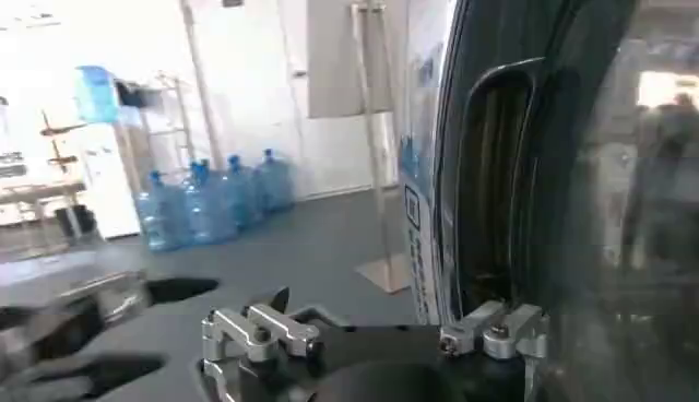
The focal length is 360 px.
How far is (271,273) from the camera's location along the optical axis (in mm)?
1716

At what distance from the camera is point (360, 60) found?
4.034ft

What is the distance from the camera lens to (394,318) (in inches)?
48.95

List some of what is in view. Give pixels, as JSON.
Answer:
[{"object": "recessed handle", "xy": [497, 186]}]
